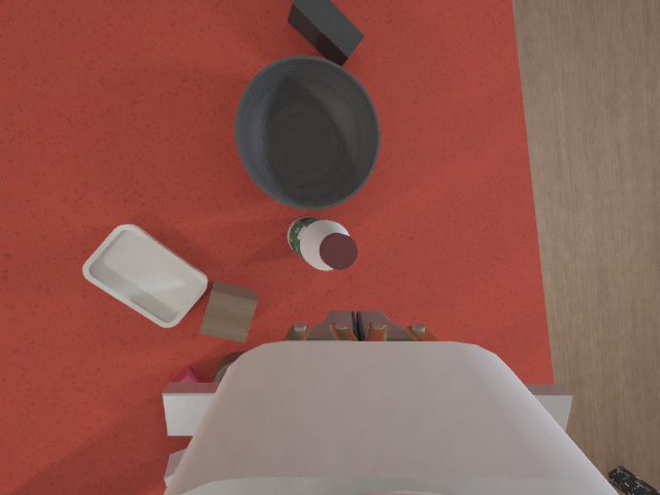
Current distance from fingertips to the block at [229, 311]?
234 millimetres.

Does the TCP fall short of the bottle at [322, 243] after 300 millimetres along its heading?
No.

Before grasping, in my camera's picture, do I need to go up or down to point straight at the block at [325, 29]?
Up.

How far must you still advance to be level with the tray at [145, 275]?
210 millimetres.

